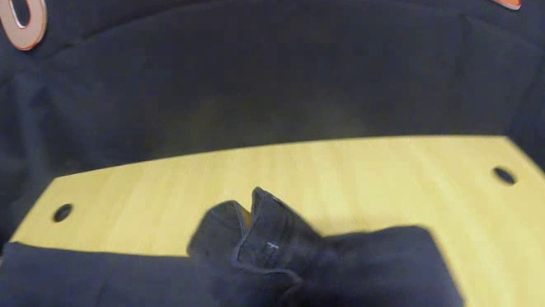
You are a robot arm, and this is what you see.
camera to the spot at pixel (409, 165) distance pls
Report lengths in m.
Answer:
0.434 metres.
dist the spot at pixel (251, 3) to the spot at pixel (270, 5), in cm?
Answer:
2.7 centimetres.
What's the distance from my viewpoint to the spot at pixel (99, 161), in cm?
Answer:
49.1 centimetres.
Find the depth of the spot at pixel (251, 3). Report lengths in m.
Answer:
0.335 metres.
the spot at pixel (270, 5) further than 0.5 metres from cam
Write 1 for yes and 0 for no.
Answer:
0
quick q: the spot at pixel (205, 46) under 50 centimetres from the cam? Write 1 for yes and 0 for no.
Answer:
1
